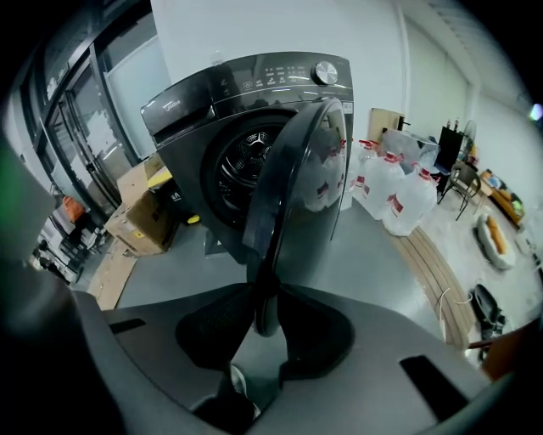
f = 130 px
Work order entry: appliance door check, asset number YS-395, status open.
Question: From the camera, how far is the dark grey washing machine at (221, 111)? Use a full sentence.
Answer: From the viewpoint of this photo, the dark grey washing machine at (221, 111) is 24 cm away.

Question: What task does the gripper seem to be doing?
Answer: It seems to be opening or closing the door of a washing machine.

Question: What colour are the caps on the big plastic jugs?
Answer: Red.

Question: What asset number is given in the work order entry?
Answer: YS-395

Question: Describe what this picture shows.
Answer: A wide-angle view from a gripper shows a dark front-loading washing machine with its round door open, in a room with cardboard boxes on the left and large clear plastic jugs on the right.

